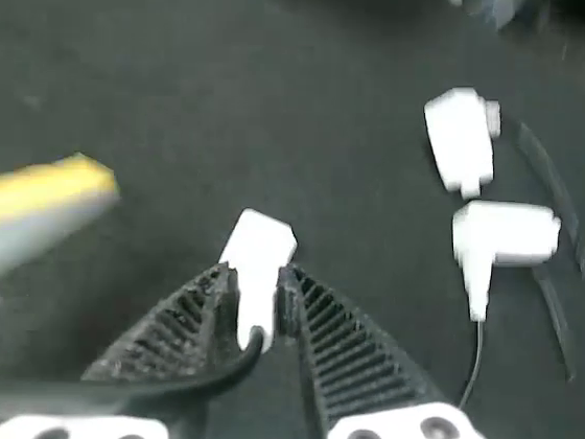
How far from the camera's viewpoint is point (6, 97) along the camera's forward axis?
30.4cm

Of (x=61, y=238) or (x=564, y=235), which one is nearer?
(x=61, y=238)

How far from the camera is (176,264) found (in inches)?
10.72

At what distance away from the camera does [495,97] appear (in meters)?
0.348

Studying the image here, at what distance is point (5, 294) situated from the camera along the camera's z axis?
25.7 cm

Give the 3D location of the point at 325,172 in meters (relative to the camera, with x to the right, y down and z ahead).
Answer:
(0.021, -0.030, 0.307)

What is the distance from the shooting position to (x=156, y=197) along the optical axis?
287 millimetres

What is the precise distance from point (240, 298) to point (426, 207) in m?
0.206

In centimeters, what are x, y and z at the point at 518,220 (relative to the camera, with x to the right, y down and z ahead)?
(13.1, 0.0, 27.6)

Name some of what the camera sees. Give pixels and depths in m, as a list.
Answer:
- corded white block [261, 236]: 0.265 m

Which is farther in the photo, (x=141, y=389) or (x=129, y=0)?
(x=129, y=0)

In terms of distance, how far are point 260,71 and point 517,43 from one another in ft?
0.682

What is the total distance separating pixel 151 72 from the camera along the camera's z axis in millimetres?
323

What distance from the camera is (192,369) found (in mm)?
92

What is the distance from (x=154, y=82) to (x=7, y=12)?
12.0cm

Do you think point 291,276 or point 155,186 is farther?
point 155,186

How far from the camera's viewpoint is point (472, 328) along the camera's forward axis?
27.6 cm

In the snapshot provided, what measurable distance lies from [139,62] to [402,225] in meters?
0.210
